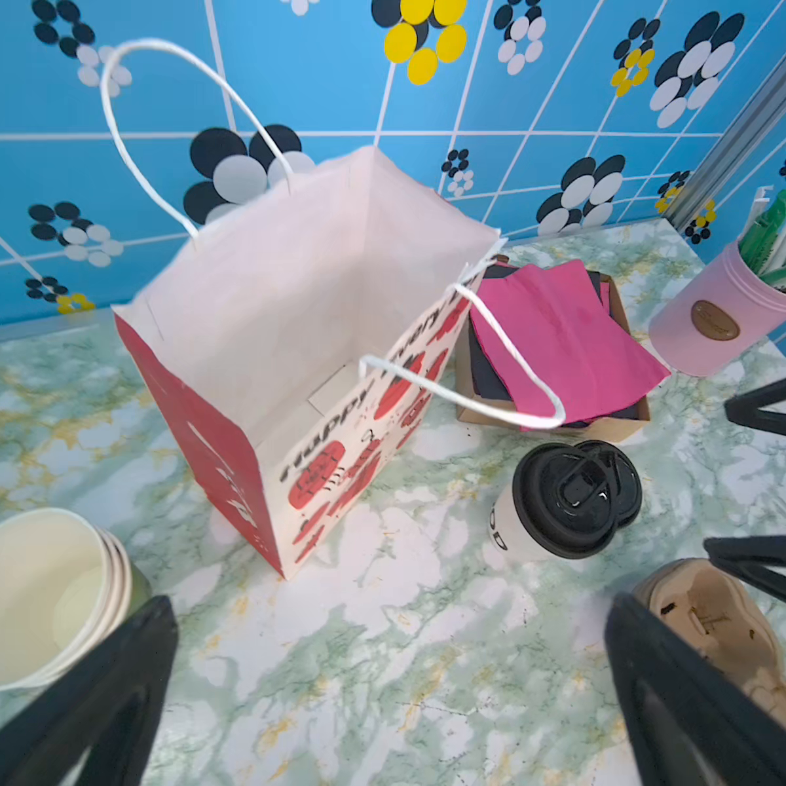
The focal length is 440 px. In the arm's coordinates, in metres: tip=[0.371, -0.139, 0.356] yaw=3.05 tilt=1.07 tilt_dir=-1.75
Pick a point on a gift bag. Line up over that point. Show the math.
Gift bag: at (337, 274)
Spot straight below the gripper: (321, 668)
Gap right in the image ≈ -0.014 m, ignoring height (the point only appears right of the landing spot because of the viewpoint)
Gap up in the image ≈ 0.269 m
Image right, in the arm's axes = (cos(yaw), sin(yaw)) = (cos(3.05), sin(3.05)) = (-0.996, 0.091)
Image up, in the arm's axes = (-sin(yaw), cos(yaw)) = (-0.091, -0.996)
Move = gap right · image right + gap up · image up = -0.014 · (-0.996, 0.091) + 0.269 · (-0.091, -0.996) = (-0.011, -0.269) m
New position = tip + move = (0.371, -0.139) + (-0.011, -0.269) = (0.360, -0.408) m
Distance to move = √((-0.011)² + (-0.269)²) = 0.269 m
Lined up before the move (within 0.02 m)? 0.269 ≥ 0.02, so no
